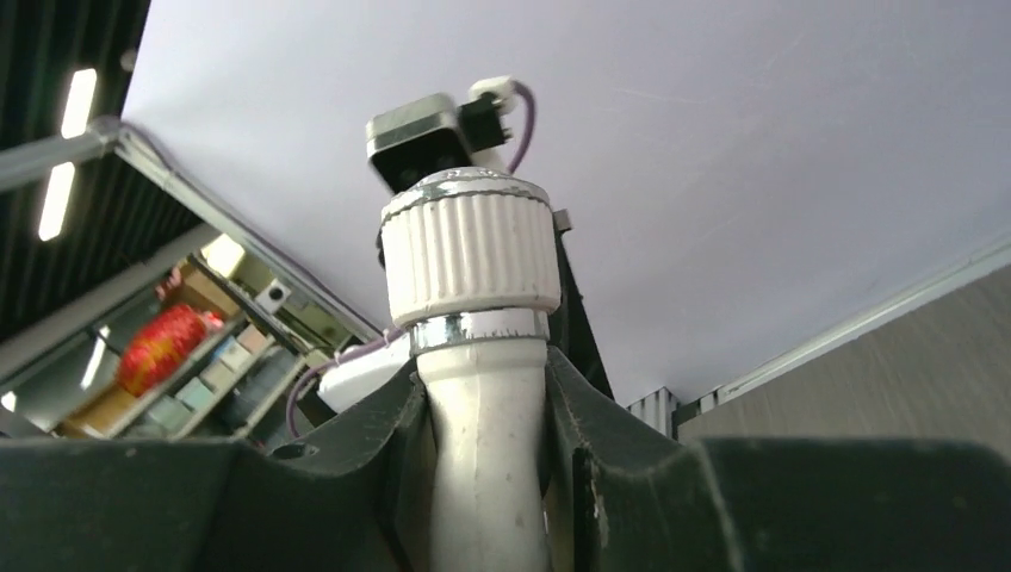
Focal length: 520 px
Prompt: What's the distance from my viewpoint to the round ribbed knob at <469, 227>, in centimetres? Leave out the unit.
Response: 10.3

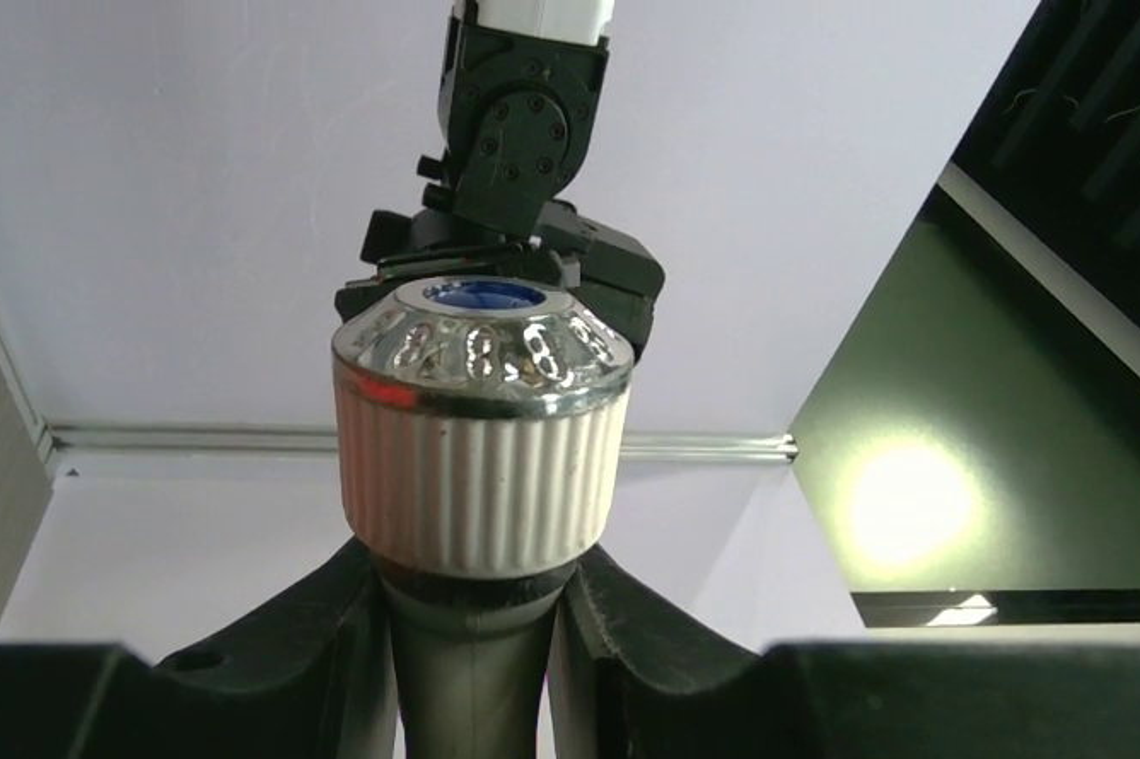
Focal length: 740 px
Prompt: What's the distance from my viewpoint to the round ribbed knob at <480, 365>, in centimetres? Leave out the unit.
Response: 9.0

